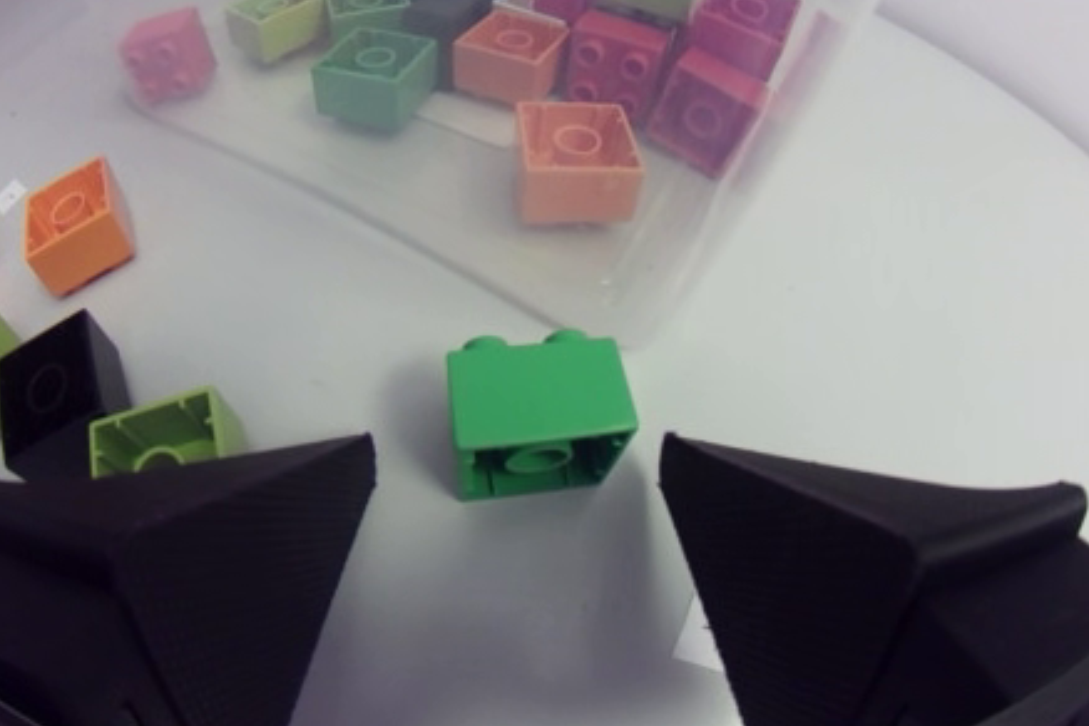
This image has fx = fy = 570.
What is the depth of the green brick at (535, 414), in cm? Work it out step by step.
True size ≈ 3.1 cm
Edges: (452, 420), (635, 408)
Apparent size = √((635 − 452)² + (420 − 408)²) = 183 px
Depth = focal length × true size ÷ apparent size = 570 × 3.1 ÷ 183 = 9.7 cm
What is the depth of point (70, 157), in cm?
17.0
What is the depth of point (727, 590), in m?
0.077
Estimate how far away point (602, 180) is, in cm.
10.0
